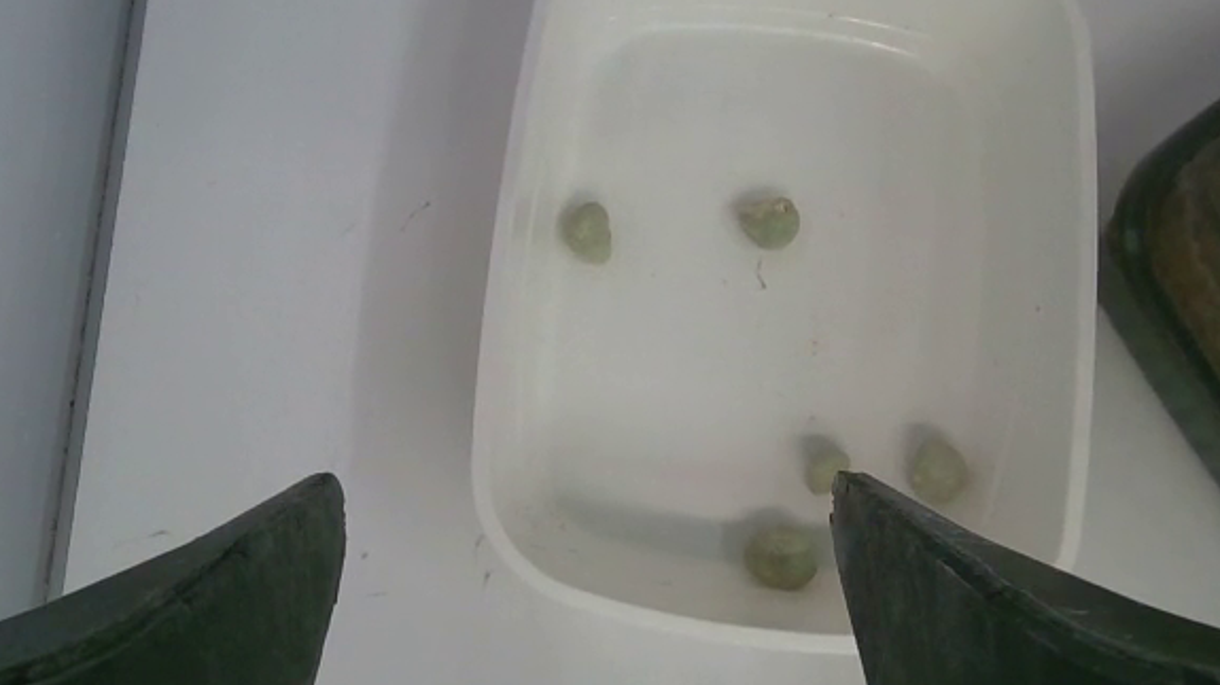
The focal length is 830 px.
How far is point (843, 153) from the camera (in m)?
0.473
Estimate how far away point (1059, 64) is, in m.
0.409
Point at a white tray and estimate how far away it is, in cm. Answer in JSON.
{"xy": [877, 66], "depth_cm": 48.0}
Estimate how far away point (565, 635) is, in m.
0.432
